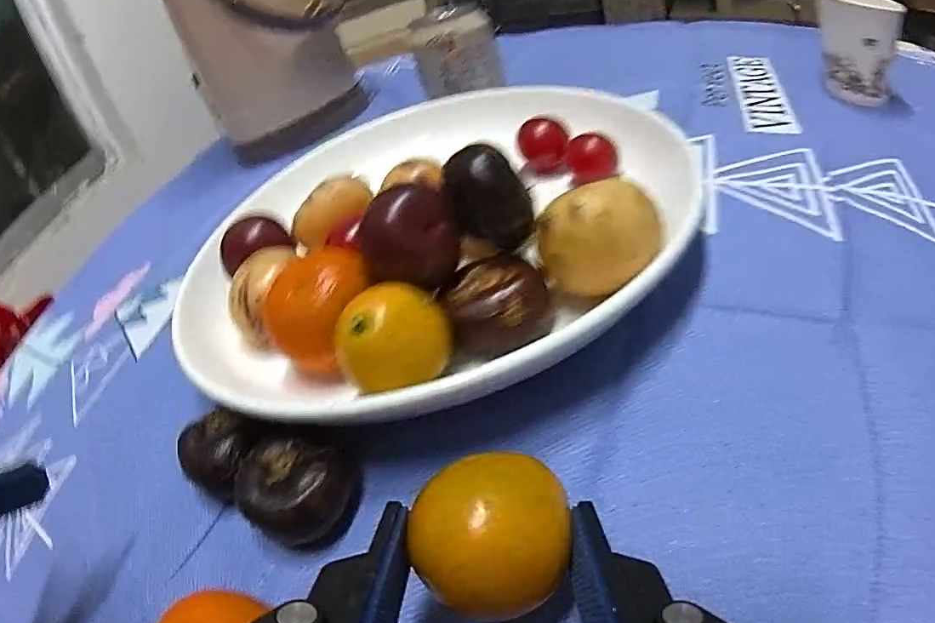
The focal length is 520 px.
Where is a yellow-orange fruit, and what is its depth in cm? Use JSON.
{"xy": [490, 535], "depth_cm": 10.1}
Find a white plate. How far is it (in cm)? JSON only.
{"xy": [675, 254], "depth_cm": 15.6}
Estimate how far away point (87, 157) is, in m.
1.04
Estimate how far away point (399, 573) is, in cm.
10.6
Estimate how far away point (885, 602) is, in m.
0.10
